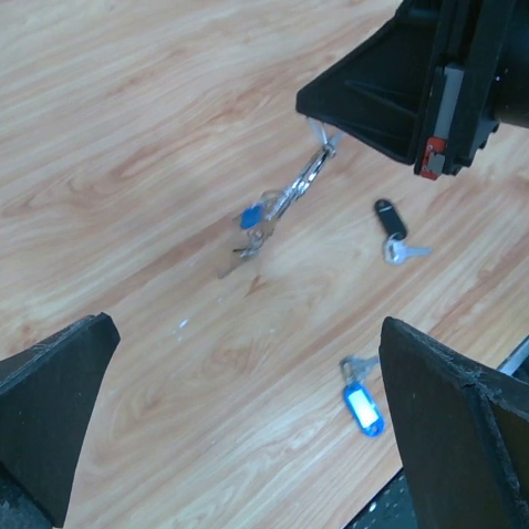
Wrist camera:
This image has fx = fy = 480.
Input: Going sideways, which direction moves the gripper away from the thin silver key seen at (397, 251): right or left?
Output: Left
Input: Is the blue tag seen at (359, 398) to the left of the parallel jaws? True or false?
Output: False
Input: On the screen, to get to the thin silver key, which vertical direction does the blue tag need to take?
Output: Up
